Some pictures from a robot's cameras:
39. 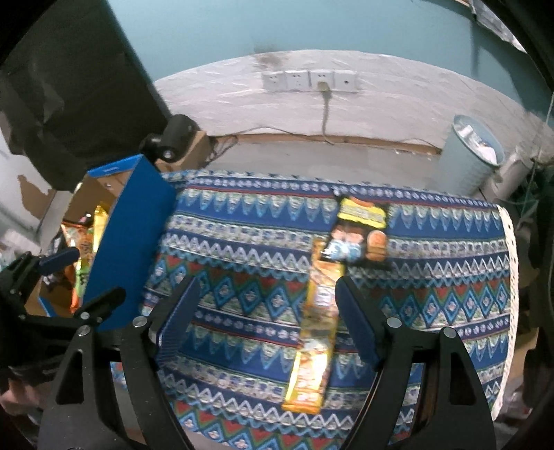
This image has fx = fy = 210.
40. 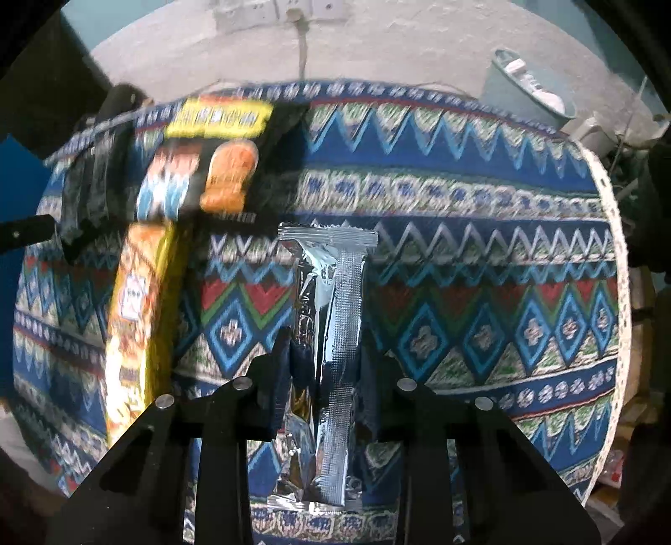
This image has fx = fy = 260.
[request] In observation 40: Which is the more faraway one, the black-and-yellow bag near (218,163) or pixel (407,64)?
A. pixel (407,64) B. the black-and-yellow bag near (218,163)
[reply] A.
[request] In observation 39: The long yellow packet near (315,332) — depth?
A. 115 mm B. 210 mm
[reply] B.
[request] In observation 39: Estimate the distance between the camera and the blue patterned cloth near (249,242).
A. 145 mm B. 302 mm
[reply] B.
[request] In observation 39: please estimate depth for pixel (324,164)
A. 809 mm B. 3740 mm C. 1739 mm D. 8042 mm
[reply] A.
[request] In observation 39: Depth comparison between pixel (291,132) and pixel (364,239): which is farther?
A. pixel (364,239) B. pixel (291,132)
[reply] B.
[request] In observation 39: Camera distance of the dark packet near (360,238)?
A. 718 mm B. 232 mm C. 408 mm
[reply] B.
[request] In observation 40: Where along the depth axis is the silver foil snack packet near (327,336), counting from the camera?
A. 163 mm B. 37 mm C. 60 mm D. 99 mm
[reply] D.
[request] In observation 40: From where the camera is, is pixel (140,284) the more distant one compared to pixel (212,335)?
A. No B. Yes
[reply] A.
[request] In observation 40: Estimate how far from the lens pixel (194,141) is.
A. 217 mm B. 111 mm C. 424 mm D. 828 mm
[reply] B.
